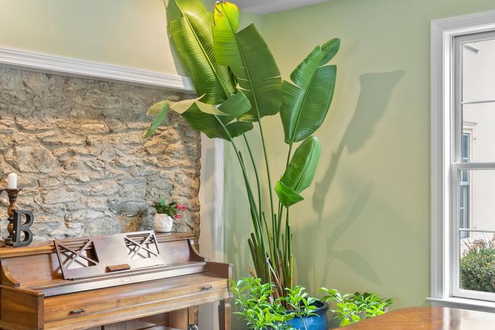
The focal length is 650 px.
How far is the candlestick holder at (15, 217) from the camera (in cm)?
373.1
